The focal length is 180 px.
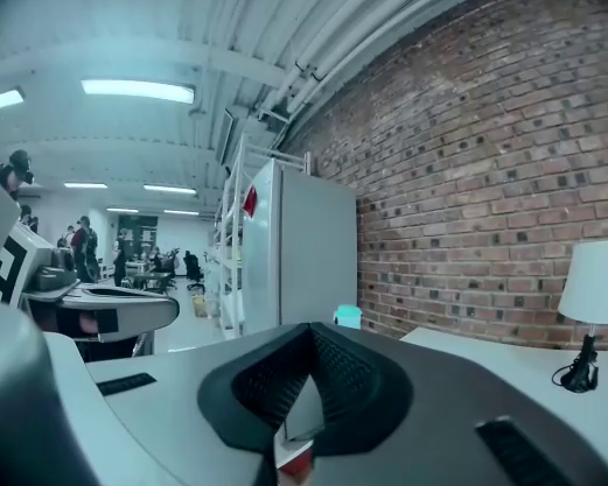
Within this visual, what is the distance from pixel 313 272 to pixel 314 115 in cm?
164.6

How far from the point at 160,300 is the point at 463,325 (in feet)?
3.062

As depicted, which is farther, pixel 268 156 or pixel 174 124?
pixel 174 124

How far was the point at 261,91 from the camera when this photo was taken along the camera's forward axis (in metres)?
1.618

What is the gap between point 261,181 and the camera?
2.708ft

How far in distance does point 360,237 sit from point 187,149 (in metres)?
3.212

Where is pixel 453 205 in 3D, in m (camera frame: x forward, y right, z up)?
(0.605, 0.640, 0.157)

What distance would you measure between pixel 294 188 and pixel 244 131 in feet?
5.636

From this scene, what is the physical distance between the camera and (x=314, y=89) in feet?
3.963

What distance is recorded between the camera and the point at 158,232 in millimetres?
3829

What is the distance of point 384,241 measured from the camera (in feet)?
3.013

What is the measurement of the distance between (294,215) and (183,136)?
286.3cm

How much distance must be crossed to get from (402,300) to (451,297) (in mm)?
248

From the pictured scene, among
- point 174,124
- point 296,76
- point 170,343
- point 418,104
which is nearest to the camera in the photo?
point 418,104

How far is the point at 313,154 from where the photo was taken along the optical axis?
1579mm

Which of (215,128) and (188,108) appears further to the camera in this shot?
(215,128)

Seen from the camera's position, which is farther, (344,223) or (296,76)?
(296,76)

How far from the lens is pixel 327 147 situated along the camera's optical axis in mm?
1391

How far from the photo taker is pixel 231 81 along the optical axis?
4.663ft

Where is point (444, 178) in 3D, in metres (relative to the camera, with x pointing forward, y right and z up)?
(0.633, 0.628, 0.287)

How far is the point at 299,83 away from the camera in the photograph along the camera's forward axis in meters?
1.309

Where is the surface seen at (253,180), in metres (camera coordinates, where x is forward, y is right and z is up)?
(0.939, -0.283, 0.350)

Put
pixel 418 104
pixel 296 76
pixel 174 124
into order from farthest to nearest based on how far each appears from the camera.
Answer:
1. pixel 174 124
2. pixel 296 76
3. pixel 418 104
